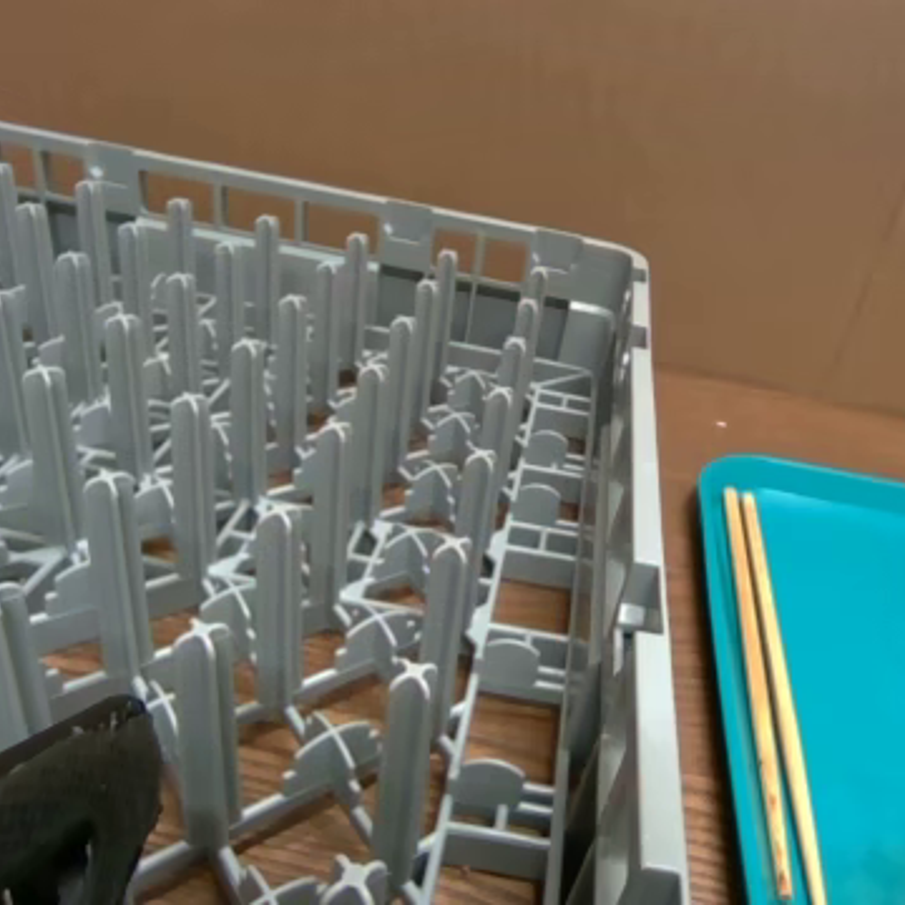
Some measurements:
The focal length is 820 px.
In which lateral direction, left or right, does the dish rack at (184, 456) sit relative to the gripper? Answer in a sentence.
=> To center on the dish rack at (184, 456), the arm must translate left.
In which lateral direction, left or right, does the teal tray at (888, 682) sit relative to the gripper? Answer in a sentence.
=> To center on the teal tray at (888, 682), the arm must translate right.
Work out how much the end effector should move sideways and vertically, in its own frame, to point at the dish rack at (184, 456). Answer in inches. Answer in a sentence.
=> The sideways and vertical offset from the gripper's axis to the dish rack at (184, 456) is 5.1 inches left and 2.2 inches down.
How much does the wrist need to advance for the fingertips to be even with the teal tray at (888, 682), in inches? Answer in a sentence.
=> The teal tray at (888, 682) lies ahead of the gripper tips, along the gripper axis, by 8.1 inches.
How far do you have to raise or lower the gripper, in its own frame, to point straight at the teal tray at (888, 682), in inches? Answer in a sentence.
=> The TCP, moving up or down in the tool frame to center on the teal tray at (888, 682), needs to go 6.9 inches down.
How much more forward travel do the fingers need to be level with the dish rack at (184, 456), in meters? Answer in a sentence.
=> Depth-wise, along the approach, the dish rack at (184, 456) lies in front of the fingers by 0.188 meters.
